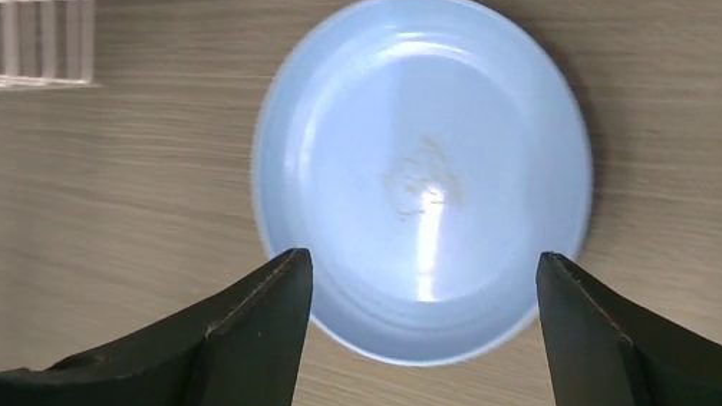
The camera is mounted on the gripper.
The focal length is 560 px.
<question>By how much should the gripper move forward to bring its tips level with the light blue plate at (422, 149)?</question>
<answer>137 mm.</answer>
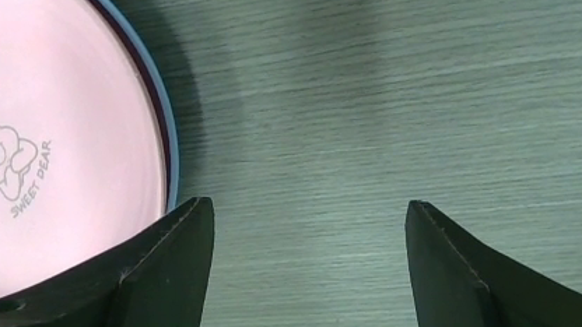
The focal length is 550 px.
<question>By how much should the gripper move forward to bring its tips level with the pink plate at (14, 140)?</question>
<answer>83 mm.</answer>
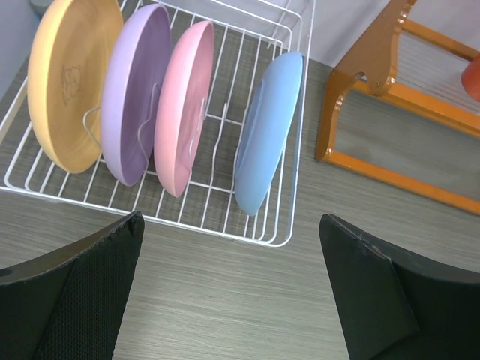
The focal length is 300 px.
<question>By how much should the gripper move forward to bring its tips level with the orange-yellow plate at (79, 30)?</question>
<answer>229 mm.</answer>
